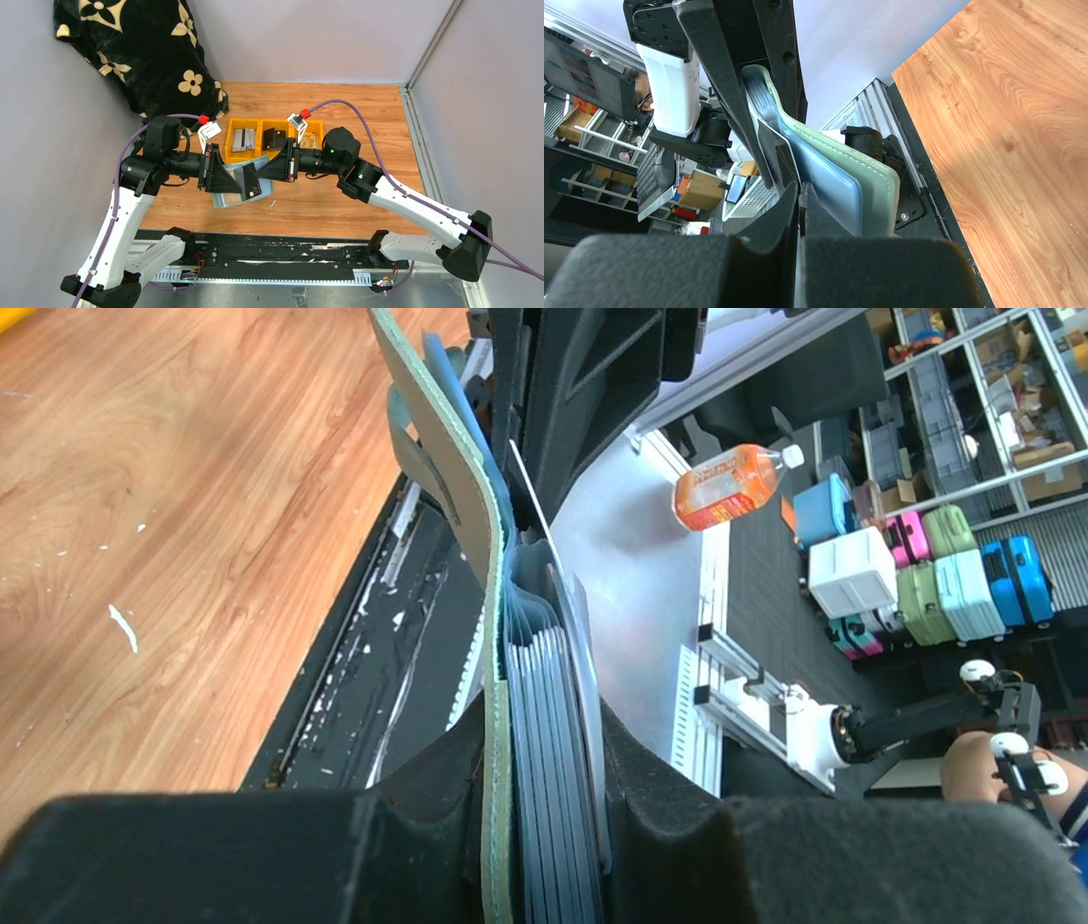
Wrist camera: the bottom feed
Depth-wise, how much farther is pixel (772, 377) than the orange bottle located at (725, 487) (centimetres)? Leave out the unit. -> 150.1
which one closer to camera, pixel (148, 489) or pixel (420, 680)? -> pixel (148, 489)
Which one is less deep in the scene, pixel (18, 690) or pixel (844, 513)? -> pixel (18, 690)
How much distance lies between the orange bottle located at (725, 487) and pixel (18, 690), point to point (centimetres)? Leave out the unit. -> 82.1
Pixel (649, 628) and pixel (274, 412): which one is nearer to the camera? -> pixel (274, 412)
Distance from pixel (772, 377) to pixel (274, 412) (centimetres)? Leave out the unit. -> 238.3
